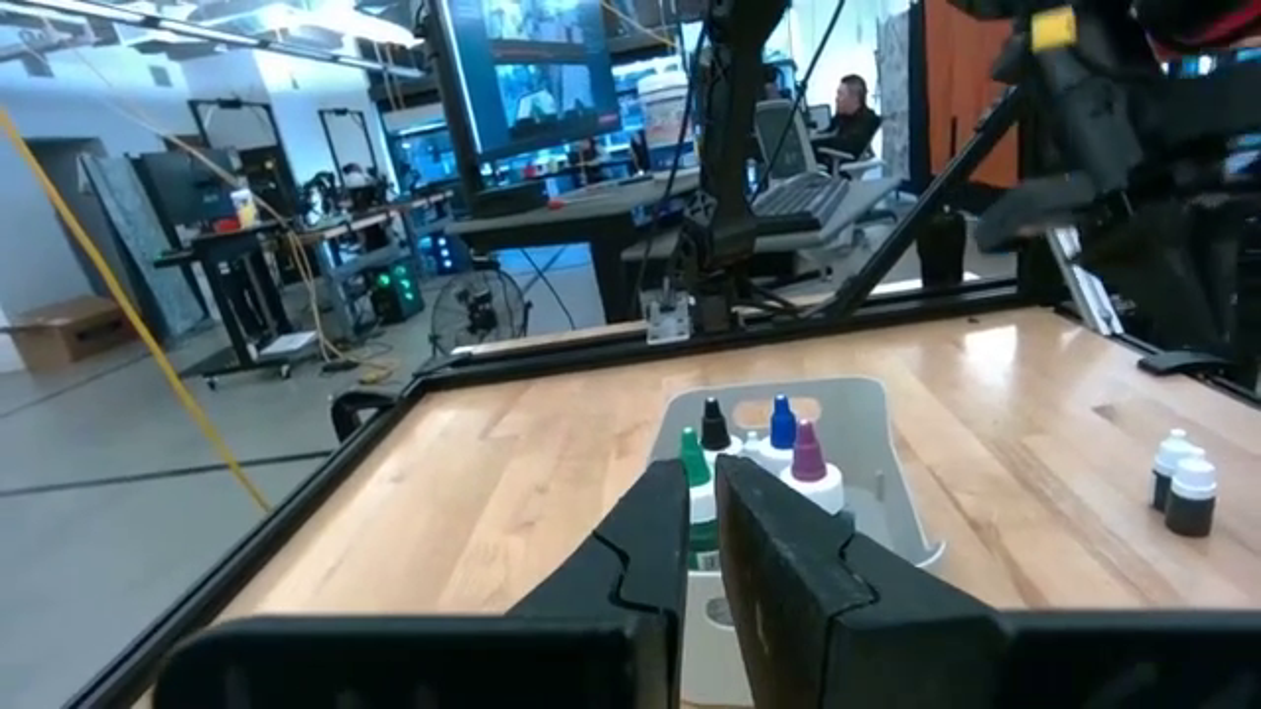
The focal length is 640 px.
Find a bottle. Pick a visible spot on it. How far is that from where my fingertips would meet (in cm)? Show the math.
Where the fingertips would meet: at (694, 472), depth ≈ 11.0 cm
Bottle: at (1193, 489), depth ≈ 33.6 cm
Forward = object depth - fingertip depth = 33.6 - 11.0 = 22.6 cm
Right of the fingertips ≈ 28.7 cm
Down from the fingertips ≈ 4.9 cm
Straight-line distance = √(forward² + right² + down²) = √(22.6² + 28.7² + 4.9²) = 36.9 cm
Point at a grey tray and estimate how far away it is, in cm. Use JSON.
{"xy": [852, 424], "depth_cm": 42.0}
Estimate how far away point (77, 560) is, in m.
2.267
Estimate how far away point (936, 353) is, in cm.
64.5
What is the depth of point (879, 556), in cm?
6.9
